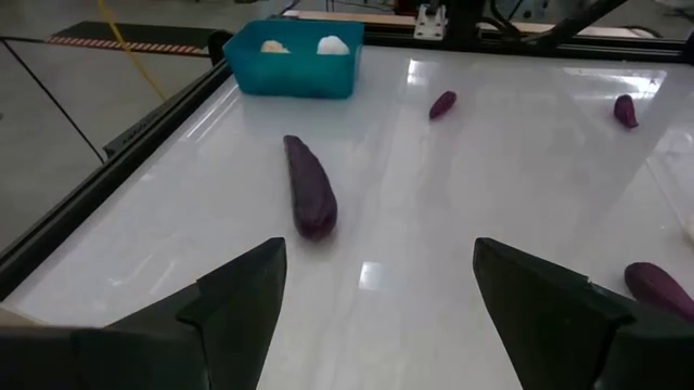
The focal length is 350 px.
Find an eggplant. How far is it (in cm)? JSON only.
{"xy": [315, 202], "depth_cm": 31.2}
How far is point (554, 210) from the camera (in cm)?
34.1
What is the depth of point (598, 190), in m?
0.360
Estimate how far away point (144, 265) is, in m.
0.304
